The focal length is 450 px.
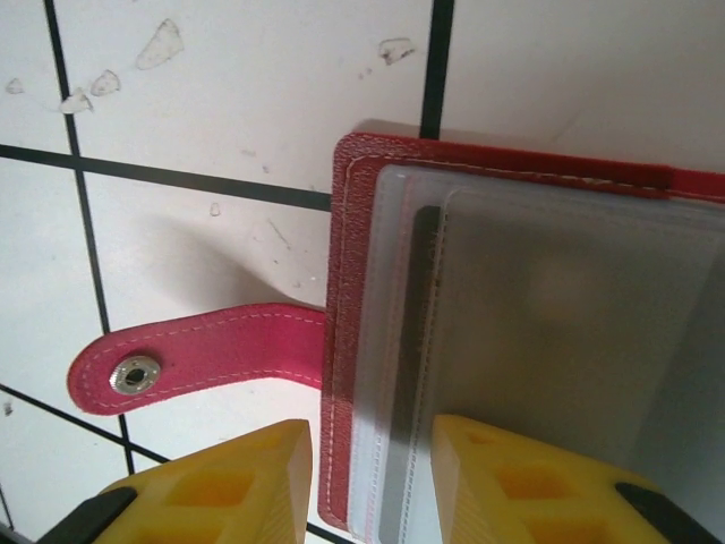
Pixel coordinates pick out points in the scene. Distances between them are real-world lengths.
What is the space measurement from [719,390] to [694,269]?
0.068 feet

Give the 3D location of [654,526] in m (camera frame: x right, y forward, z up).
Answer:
(0.035, 0.054, -0.030)

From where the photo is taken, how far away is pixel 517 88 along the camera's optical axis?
0.246 ft

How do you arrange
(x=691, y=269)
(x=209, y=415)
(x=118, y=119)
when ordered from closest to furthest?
(x=691, y=269), (x=118, y=119), (x=209, y=415)

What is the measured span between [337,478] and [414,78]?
0.315 feet

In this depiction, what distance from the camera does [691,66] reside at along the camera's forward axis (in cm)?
6.5

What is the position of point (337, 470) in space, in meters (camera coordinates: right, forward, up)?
(-0.006, 0.114, -0.050)

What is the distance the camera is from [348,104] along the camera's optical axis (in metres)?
0.088

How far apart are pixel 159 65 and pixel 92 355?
6.6cm

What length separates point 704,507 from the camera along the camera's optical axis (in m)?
0.077

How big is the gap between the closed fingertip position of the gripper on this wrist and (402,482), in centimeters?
1.7

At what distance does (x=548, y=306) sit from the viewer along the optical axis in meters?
0.076

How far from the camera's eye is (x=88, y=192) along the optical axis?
0.126 m

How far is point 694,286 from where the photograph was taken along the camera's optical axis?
6.7 cm

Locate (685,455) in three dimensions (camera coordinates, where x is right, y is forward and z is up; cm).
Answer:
(5.5, 7.5, -3.0)

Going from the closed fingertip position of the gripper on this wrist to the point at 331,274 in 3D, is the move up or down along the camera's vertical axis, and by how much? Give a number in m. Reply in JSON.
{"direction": "up", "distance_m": 0.035}

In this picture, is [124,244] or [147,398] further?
[124,244]

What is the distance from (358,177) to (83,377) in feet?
0.229

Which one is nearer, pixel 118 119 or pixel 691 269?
pixel 691 269

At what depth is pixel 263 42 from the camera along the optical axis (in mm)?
90

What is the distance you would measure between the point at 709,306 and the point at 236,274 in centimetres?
9.7

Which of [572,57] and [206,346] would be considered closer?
[572,57]

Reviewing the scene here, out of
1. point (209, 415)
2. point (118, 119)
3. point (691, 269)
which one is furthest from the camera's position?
point (209, 415)

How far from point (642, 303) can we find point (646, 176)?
0.020 m

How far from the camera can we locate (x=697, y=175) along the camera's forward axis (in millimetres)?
68

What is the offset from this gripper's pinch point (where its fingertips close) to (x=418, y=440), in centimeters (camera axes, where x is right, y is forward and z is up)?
(1.0, 0.3, -0.1)

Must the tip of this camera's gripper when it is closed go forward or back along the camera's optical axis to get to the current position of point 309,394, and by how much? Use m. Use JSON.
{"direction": "forward", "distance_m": 0.024}
